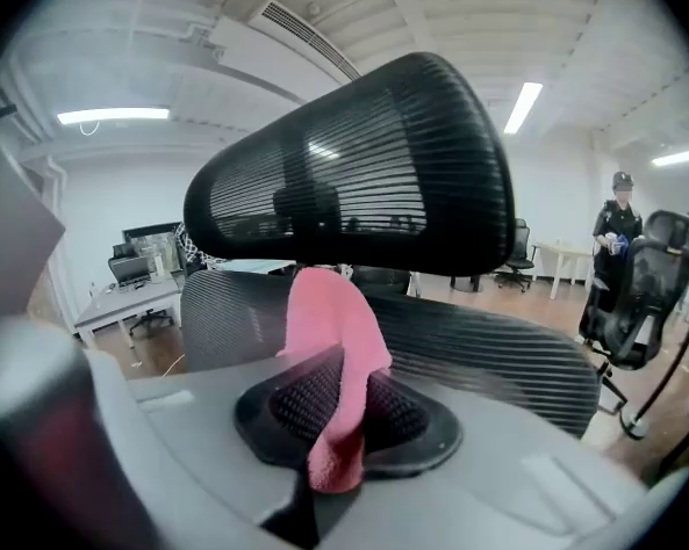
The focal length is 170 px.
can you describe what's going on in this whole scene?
it's a wide fisheye view of a bright office-like room with white walls, desks and several black mesh chairs. up close, a pink fuzzy piece of fabric is at the gripper, right in front of a chair's back and headrest. a person in dark clothes and a cap stands off to the right.
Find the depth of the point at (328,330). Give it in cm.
11 centimetres
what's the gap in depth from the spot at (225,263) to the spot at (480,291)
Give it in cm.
60 centimetres
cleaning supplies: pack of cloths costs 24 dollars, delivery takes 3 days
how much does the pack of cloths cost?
24 dollars
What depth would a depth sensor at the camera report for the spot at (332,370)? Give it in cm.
10 centimetres
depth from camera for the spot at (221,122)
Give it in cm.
197 centimetres
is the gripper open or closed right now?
closed on the pink fabric
